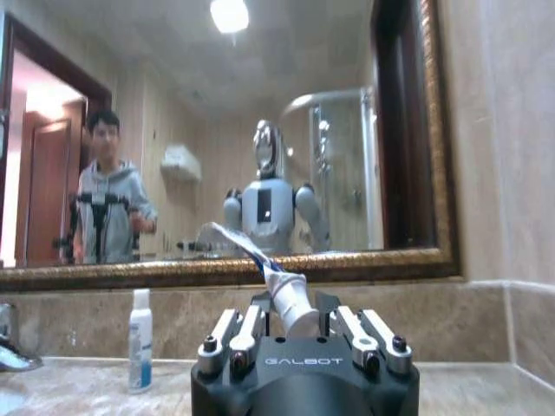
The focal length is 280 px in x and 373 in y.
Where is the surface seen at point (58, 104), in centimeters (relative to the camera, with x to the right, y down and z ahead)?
(-188.0, -70.2, 239.4)

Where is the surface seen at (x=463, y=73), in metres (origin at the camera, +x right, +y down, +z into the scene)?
(0.426, -0.244, 0.644)

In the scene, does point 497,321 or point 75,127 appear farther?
point 75,127

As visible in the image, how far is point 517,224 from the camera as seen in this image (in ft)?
1.818

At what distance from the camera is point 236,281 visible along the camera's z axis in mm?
667

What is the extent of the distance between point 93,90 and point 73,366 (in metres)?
2.316

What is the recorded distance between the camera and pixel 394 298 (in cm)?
60.2

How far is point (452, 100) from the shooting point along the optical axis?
25.18 inches

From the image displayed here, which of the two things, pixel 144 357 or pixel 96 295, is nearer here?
pixel 144 357

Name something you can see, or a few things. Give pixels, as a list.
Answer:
- tube [275, 282]

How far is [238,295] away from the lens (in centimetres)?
66.3

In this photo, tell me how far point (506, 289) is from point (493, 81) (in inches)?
13.15

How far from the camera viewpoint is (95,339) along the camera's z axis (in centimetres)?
71.8

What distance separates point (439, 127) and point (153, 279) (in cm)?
72.0

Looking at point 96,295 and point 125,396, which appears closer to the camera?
point 125,396

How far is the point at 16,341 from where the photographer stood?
2.236 ft

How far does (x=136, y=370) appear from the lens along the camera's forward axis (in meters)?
0.510

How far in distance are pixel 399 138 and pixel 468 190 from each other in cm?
118.3
